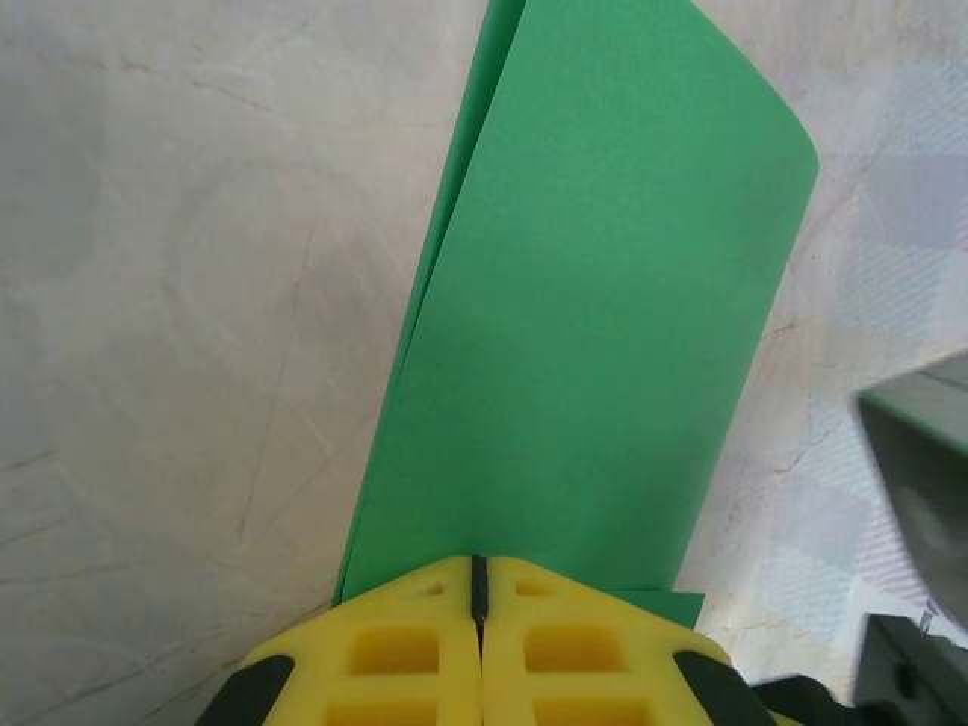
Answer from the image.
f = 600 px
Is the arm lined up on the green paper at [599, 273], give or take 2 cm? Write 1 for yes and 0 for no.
0
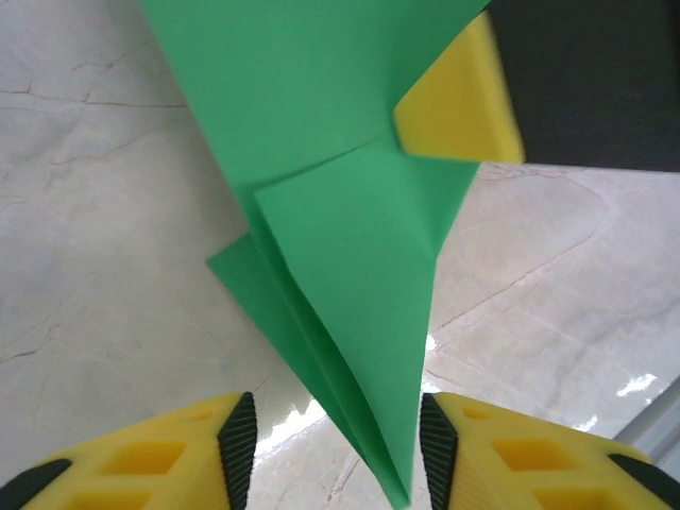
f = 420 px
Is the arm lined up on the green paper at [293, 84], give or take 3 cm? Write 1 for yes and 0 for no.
0
